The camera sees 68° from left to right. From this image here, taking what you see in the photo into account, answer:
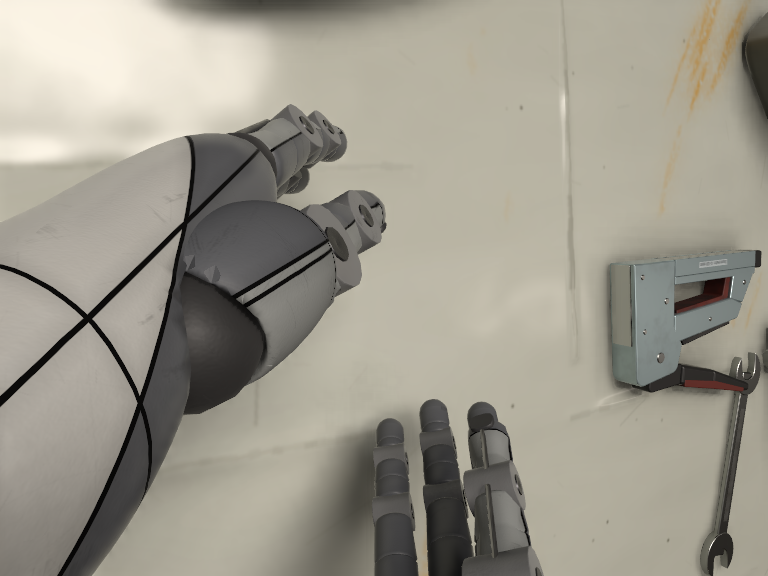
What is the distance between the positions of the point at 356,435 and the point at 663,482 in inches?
11.71

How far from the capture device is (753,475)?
538 millimetres

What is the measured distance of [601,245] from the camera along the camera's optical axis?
41.4 centimetres

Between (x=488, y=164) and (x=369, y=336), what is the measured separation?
0.438 ft

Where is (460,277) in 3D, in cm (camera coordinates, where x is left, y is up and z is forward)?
(-4.8, 0.7, 35.6)

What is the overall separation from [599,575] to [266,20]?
0.454m

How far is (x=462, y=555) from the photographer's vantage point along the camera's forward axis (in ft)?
0.729

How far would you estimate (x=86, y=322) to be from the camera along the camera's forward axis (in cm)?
6.5

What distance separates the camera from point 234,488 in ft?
0.973

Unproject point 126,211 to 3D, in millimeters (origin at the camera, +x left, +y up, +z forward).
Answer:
(38, 11, 83)

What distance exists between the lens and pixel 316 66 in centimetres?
30.0

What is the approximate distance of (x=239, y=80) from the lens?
0.281 m

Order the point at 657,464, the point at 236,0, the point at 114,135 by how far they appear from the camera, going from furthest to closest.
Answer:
1. the point at 657,464
2. the point at 236,0
3. the point at 114,135

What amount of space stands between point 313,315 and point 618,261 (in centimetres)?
37.1

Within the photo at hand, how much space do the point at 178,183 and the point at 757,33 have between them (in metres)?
0.534

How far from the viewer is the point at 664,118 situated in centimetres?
43.5

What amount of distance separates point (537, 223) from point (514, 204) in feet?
0.078

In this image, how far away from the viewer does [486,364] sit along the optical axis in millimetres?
371

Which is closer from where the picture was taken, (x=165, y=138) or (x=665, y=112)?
(x=165, y=138)

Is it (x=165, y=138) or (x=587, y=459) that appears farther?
(x=587, y=459)

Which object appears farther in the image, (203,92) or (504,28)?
(504,28)

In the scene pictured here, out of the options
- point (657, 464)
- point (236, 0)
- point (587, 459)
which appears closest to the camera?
point (236, 0)

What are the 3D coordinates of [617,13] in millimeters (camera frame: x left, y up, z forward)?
(-165, 195, 402)
